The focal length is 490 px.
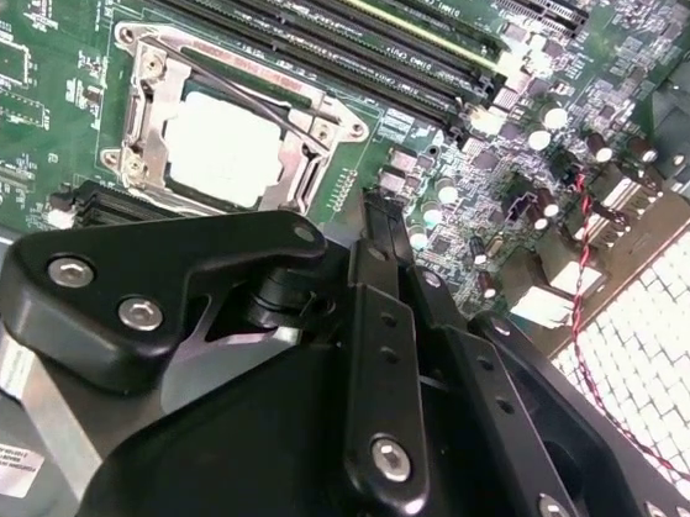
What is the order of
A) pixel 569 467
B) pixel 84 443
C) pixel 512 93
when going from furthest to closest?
pixel 512 93 > pixel 569 467 > pixel 84 443

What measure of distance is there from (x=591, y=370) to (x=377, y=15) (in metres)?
0.157

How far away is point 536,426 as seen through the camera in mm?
105

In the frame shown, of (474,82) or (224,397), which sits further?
(474,82)

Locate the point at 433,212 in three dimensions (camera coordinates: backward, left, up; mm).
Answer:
(-209, -38, 19)

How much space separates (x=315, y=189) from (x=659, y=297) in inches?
5.39

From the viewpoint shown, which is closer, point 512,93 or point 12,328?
point 12,328

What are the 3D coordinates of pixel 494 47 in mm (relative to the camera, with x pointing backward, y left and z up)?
(-162, -50, 71)

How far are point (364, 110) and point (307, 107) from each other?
0.073ft

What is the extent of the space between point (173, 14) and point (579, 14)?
13.9cm

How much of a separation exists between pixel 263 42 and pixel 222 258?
112 mm

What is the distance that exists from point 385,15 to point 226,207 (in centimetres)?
10.3

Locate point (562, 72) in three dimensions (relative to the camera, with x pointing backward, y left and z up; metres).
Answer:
(-0.178, -0.080, 0.068)

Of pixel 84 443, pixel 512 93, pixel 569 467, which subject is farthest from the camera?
pixel 512 93

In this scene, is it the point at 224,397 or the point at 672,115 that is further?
the point at 672,115

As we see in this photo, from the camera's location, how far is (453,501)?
0.072m

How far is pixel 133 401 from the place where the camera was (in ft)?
0.241

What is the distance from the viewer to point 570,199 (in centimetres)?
20.8

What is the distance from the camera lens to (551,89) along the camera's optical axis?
18.2 cm

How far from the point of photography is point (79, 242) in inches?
3.12

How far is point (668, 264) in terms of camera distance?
176 mm

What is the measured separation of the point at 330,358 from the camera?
89 mm

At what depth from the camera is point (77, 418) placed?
0.067 m
